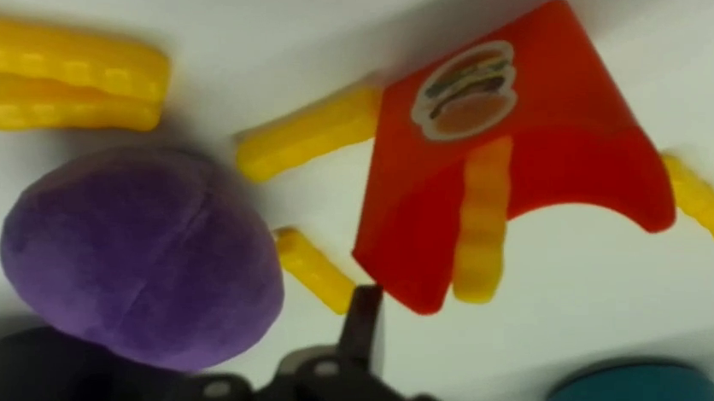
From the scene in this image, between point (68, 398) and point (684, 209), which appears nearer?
point (684, 209)

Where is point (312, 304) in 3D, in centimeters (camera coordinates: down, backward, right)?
(5.0, -30.5, -2.1)

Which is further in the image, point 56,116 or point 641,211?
point 56,116

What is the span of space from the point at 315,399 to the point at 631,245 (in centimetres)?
20.2

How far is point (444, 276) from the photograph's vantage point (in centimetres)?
17.5

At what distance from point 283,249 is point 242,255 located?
1.93 inches

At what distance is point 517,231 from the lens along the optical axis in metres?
0.259

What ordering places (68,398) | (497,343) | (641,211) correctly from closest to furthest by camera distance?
1. (641,211)
2. (68,398)
3. (497,343)

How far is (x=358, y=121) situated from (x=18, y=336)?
21.8 centimetres

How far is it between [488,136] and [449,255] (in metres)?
0.041

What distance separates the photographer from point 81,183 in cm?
19.9

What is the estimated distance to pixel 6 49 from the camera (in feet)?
0.624

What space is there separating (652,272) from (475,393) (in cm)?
14.5

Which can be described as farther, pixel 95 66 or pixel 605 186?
pixel 95 66

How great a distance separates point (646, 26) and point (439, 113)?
0.241 ft

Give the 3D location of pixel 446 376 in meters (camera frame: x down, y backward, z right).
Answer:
(0.104, -0.361, 0.052)

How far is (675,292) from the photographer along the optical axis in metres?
0.290

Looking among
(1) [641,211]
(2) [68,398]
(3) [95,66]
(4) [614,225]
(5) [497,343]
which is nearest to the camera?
(1) [641,211]

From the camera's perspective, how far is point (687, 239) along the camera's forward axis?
0.260 meters

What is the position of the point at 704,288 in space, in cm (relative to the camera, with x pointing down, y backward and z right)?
(4.3, -28.8, 16.9)

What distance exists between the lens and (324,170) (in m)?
0.237

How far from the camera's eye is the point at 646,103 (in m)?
0.206

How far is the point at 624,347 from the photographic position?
33.2 cm
